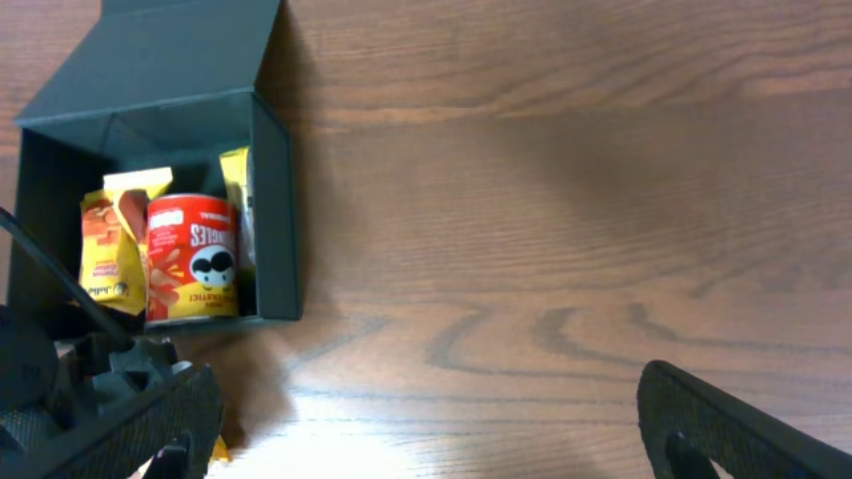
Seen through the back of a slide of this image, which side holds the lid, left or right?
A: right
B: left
A
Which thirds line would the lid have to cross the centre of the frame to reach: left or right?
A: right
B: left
A
